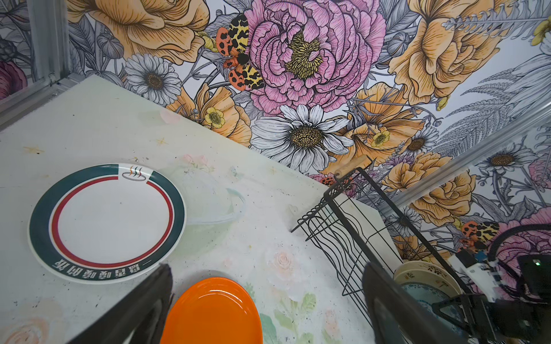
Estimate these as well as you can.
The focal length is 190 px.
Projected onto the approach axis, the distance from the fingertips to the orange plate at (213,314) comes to 0.112 m.
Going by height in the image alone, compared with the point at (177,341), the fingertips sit higher.
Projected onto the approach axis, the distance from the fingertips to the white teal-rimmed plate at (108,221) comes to 0.161 m.
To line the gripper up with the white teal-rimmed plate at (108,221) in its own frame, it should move 0.233 m to the left and 0.108 m down.
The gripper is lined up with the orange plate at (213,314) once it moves 0.083 m to the left and 0.241 m down.
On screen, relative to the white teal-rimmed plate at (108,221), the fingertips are lower.
